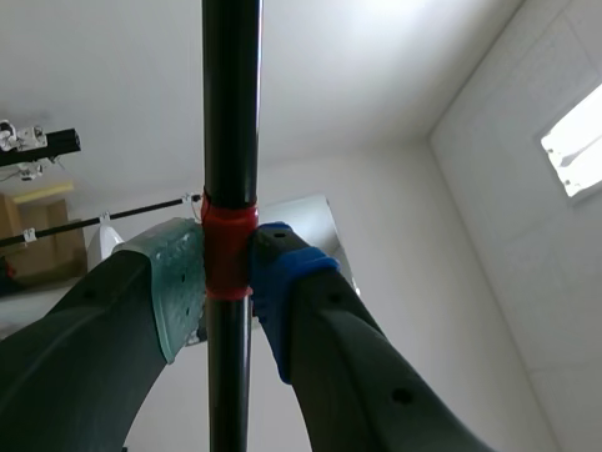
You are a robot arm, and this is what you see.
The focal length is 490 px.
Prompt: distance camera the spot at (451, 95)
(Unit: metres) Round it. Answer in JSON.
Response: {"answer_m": 2.5}

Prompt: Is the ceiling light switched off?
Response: No, the ceiling light is on.

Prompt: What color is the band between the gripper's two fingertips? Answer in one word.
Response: Red

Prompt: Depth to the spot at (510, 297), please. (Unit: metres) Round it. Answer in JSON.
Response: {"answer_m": 2.5}

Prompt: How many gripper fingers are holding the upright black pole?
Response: Two fingers.

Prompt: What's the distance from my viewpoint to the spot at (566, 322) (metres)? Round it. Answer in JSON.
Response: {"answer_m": 2.1}

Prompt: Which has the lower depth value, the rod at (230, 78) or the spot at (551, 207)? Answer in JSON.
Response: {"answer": "rod at (230, 78)"}

